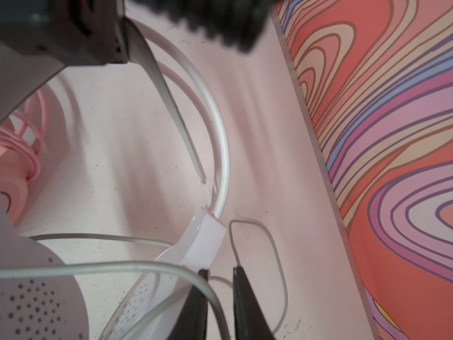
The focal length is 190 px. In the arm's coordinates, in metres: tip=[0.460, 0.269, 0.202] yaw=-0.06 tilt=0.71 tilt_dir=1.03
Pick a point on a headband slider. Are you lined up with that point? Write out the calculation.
Headband slider: pixel (203, 235)
Spot straight below the gripper: (198, 258)
Gap right in the picture ≈ 0.003 m
Gap up in the picture ≈ 0.013 m
Picture right, in the arm's axes = (cos(yaw), sin(yaw)) = (cos(-0.06), sin(-0.06)) = (0.998, -0.060)
Picture up, in the arm's axes = (-sin(yaw), cos(yaw)) = (0.060, 0.998)
Move = gap right × picture right + gap up × picture up = 0.003 × (0.998, -0.060) + 0.013 × (0.060, 0.998) = (0.004, 0.013) m
Target = tip + move = (0.460, 0.269) + (0.004, 0.013) = (0.464, 0.282) m
Distance to move = √(0.004² + 0.013²) = 0.014 m
Lined up (within 0.02 m)? 0.014 < 0.02, so yes
